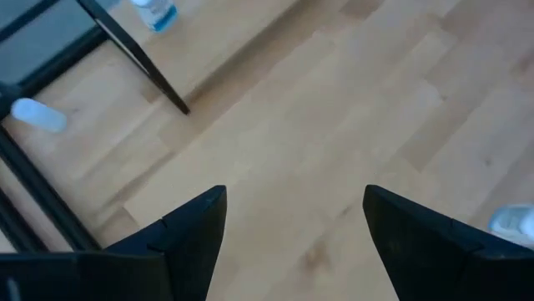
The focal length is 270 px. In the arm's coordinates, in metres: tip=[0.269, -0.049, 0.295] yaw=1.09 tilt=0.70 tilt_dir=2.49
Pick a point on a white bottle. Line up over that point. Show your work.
White bottle: pixel (30, 111)
Where the gripper would land: (248, 235)
Error right in the image: about -0.309 m
Error up in the image: about 0.160 m
Image right, in the arm's axes = (cos(yaw), sin(yaw)) = (cos(1.09), sin(1.09)) = (0.462, 0.887)
Image up, in the arm's axes = (-sin(yaw), cos(yaw)) = (-0.887, 0.462)
Move = error right * image right + error up * image up = -0.309 * (0.462, 0.887) + 0.160 * (-0.887, 0.462) = (-0.285, -0.200) m
New position = tip + move = (0.269, -0.049) + (-0.285, -0.200) = (-0.016, -0.249) m
Length of the move = sqrt((-0.285)^2 + (-0.200)^2) = 0.348 m
Lined up before the move (within 0.02 m)? 0.348 >= 0.02, so no
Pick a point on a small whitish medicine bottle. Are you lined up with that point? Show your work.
Small whitish medicine bottle: pixel (156, 17)
Where the gripper would land: (248, 235)
Error right in the image: about -0.145 m
Error up in the image: about 0.295 m
Image right, in the arm's axes = (cos(yaw), sin(yaw)) = (cos(1.09), sin(1.09)) = (0.462, 0.887)
Image up, in the arm's axes = (-sin(yaw), cos(yaw)) = (-0.887, 0.462)
Move = error right * image right + error up * image up = -0.145 * (0.462, 0.887) + 0.295 * (-0.887, 0.462) = (-0.329, 0.008) m
New position = tip + move = (0.269, -0.049) + (-0.329, 0.008) = (-0.060, -0.041) m
Length of the move = sqrt((-0.329)^2 + 0.008^2) = 0.329 m
Lined up (within 0.02 m)? 0.329 >= 0.02, so no
